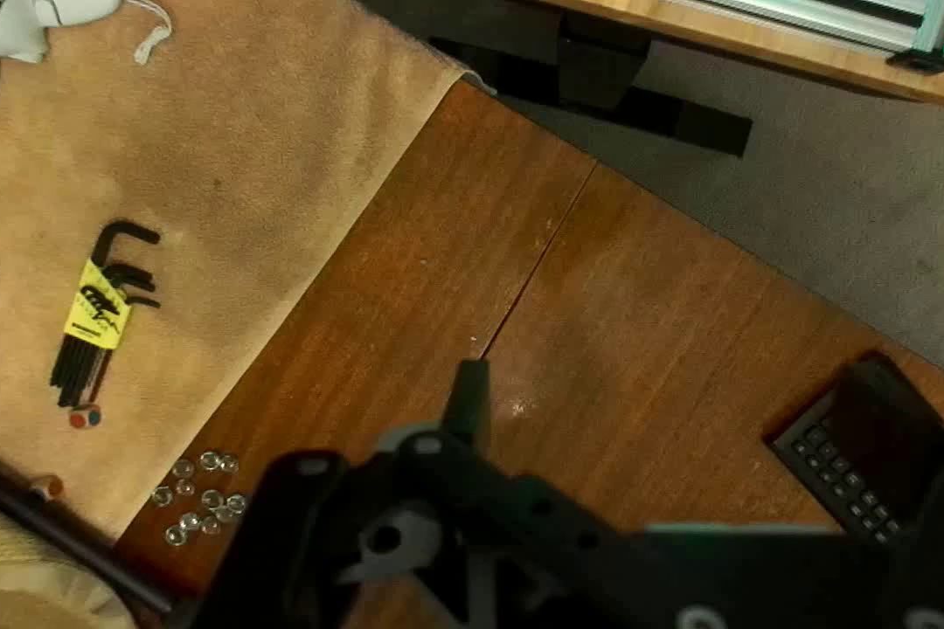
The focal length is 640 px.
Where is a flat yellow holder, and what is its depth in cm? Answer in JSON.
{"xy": [96, 320], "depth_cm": 60.2}
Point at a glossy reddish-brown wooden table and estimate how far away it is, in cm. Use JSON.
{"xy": [655, 350], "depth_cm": 61.2}
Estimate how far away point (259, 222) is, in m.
0.598
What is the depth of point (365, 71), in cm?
57.3
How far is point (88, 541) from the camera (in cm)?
64.1
